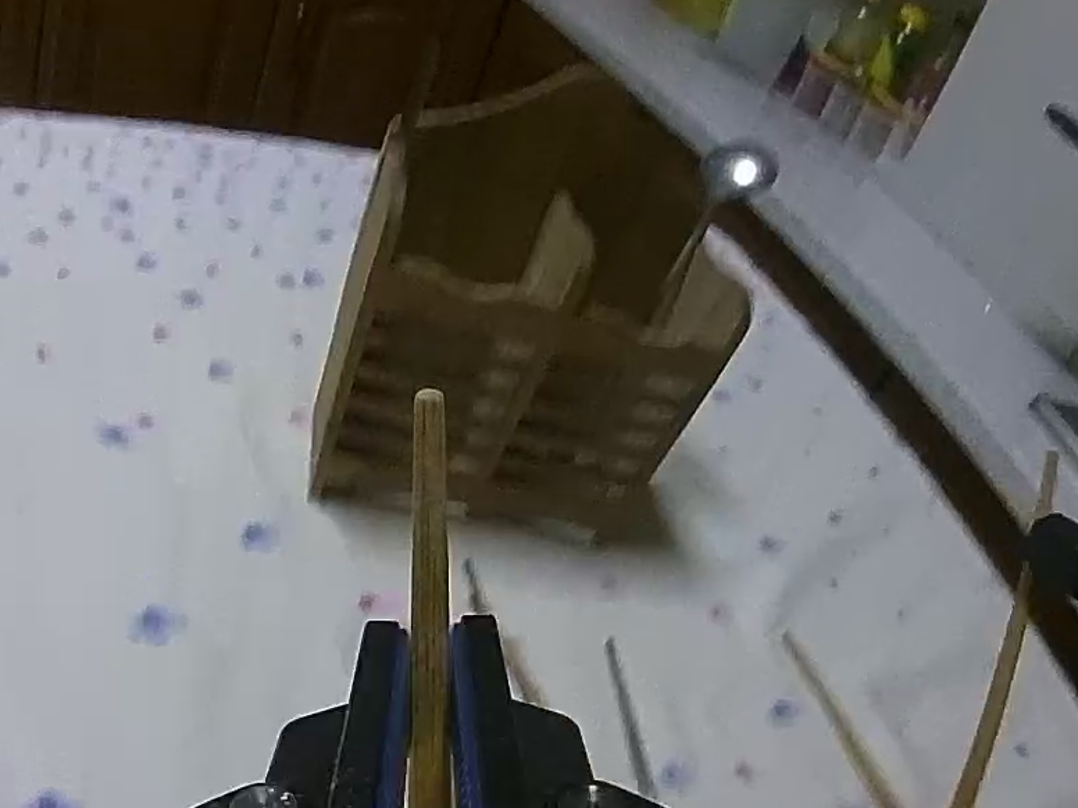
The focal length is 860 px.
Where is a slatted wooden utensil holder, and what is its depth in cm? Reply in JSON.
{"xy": [486, 293], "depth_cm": 29.5}
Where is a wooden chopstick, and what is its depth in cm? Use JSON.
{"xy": [973, 783], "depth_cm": 18.4}
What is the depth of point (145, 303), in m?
0.41
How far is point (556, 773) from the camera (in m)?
0.09
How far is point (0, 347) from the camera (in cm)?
35.6
